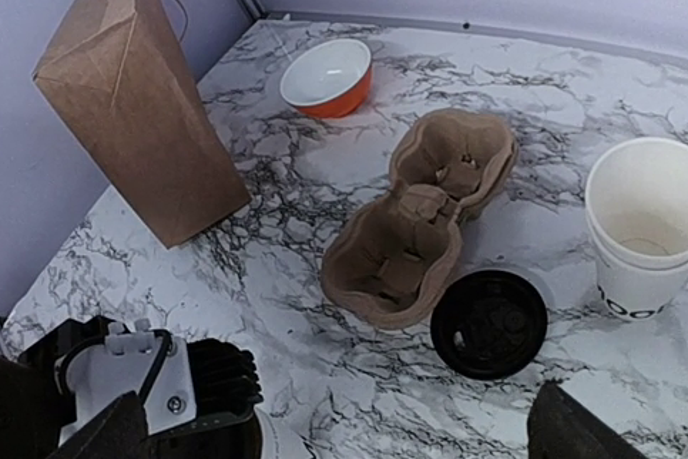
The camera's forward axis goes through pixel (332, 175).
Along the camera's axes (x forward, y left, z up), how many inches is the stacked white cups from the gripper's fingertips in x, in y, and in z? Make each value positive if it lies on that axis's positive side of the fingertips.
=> [7.7, -8.6, 1.0]
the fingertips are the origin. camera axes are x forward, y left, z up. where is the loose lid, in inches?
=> [10.7, -4.8, -2.5]
